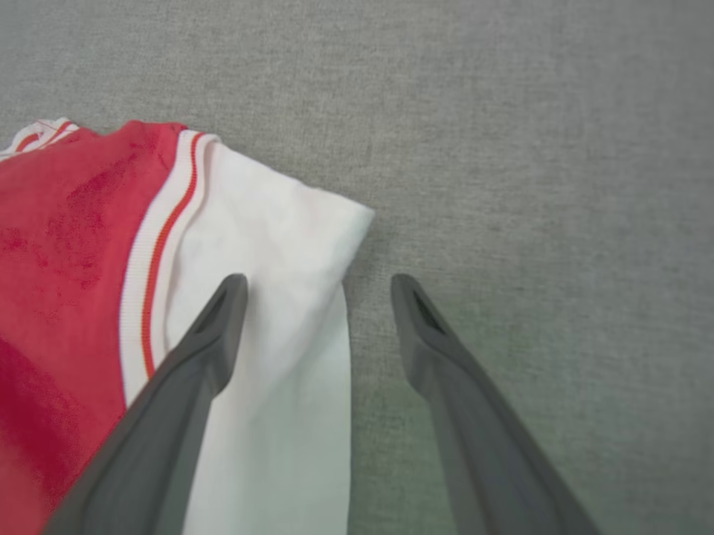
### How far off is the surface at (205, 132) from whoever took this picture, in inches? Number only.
5.6

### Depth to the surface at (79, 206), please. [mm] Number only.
127

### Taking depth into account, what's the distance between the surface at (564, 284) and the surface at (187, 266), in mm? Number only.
127

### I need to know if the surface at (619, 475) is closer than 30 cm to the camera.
Yep

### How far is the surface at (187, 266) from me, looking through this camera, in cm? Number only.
12.3

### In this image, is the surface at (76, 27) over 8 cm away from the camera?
Yep

